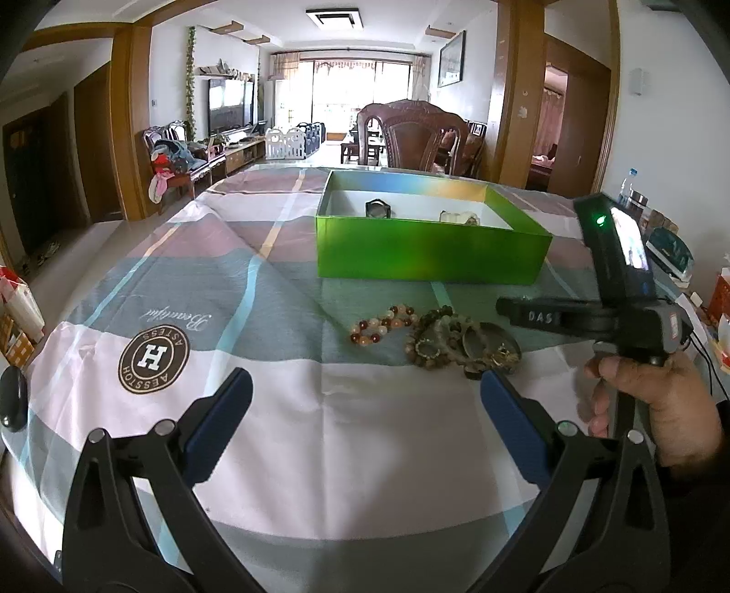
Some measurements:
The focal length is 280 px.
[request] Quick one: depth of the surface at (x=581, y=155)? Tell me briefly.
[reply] 2.15m, roughly.
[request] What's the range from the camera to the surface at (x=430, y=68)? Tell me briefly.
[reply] 4.30m or so.
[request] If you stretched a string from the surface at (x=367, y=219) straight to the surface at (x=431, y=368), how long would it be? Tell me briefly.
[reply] roughly 0.15m
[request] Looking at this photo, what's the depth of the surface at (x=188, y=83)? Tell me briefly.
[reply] 2.40m, roughly.
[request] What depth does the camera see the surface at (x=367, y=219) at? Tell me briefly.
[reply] I'd estimate 0.26m.
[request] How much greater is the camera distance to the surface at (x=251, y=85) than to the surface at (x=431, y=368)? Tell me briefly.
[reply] Close to 3.79m.
